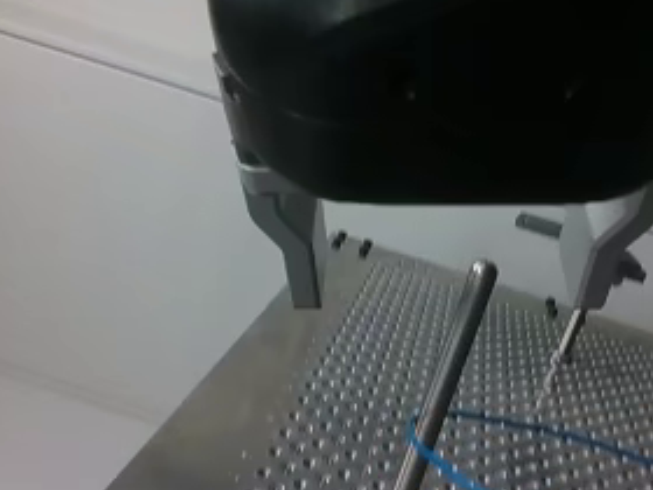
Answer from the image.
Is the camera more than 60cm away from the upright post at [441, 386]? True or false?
false
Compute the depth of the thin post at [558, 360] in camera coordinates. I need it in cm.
61.0cm
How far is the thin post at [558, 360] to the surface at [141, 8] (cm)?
119.2cm
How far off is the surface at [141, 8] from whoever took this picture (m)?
1.481m
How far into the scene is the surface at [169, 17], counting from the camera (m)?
1.470m
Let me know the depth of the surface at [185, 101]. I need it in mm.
1270mm
